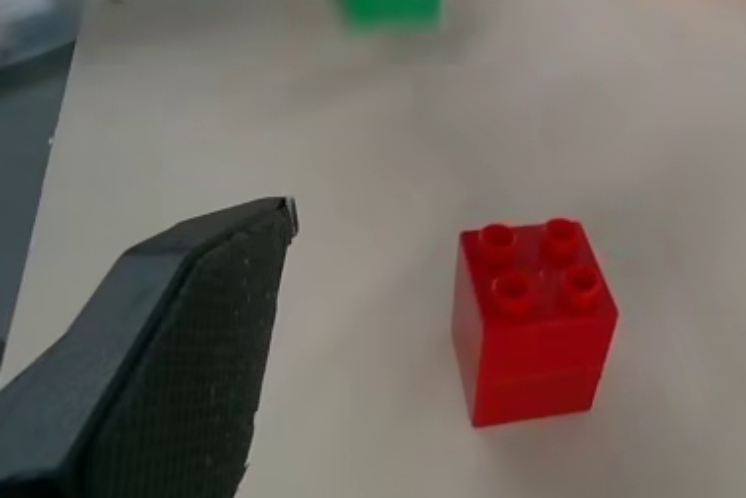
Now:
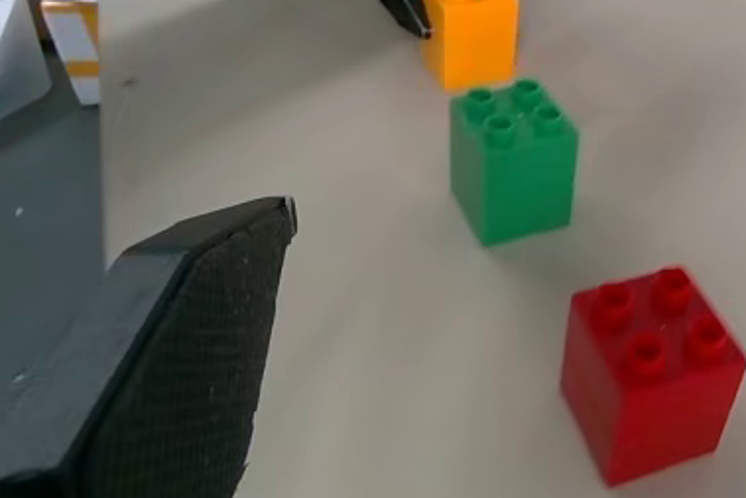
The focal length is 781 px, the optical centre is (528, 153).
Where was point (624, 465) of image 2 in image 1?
[489, 405]
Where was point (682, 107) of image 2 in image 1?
[645, 89]
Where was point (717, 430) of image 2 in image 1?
[592, 381]
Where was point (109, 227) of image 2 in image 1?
[64, 129]
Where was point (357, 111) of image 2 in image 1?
[325, 54]
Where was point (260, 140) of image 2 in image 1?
[227, 70]
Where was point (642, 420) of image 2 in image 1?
[505, 358]
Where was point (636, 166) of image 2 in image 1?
[584, 137]
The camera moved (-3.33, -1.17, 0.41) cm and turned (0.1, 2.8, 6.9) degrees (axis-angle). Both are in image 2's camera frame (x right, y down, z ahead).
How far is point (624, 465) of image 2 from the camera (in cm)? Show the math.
In image 1: (489, 405)
Lens distortion: small
Without the rotation = (489, 405) rotated by (-0.1, -2.8, -6.9) degrees = (481, 412)
Parallax in x = 481 - 624 = -143 px
Pixels from centre = 481 - 528 = -47 px
Depth = (focal length · move right - pixels from centre · move ahead) / parallax = (781 · (-3.33) - (-47) · 0.41) / (-143) = (-2600.73 - (-19.27)) / (-143) = -2581.46 / (-143) = 18.1 cm
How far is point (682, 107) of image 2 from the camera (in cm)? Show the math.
In image 1: (645, 89)
Lens distortion: small
Without the rotation = (645, 89) rotated by (-0.1, -2.8, -6.9) degrees = (598, 80)
Parallax in x = 598 - 682 = -84 px
Pixels from centre = 598 - 528 = 70 px
Depth = (focal length · move right - pixels from centre · move ahead) / parallax = (781 · (-3.33) - 70 · 0.41) / (-84) = (-2600.73 - 28.7) / (-84) = -2629.43 / (-84) = 31.3 cm
